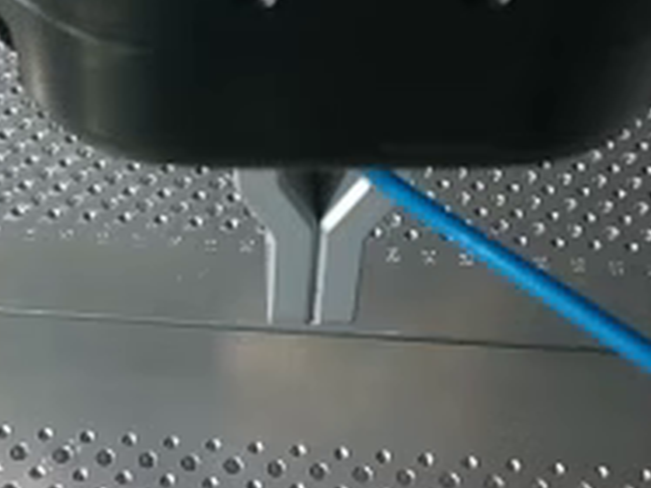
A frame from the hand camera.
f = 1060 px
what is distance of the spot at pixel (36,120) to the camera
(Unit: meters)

0.626

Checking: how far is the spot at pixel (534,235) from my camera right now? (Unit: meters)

0.599

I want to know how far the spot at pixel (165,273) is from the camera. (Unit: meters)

0.559

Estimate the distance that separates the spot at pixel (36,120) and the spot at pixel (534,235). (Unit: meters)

0.299

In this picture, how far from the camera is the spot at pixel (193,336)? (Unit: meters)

0.535

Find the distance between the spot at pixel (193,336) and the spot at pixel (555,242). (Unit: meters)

0.209

